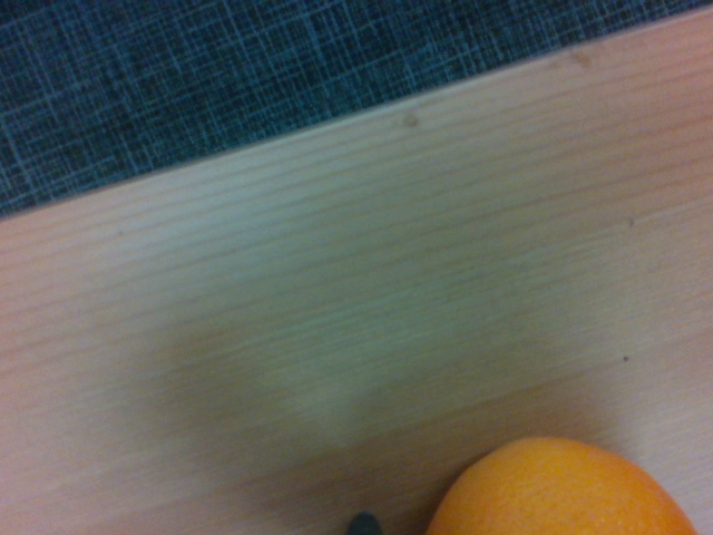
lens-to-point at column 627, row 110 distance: 128 mm
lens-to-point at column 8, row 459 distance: 123 mm
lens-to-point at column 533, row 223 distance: 127 mm
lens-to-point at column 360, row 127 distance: 124 mm
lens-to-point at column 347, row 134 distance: 124 mm
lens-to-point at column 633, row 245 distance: 129 mm
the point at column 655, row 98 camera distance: 128 mm
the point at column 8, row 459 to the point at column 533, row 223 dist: 105 mm
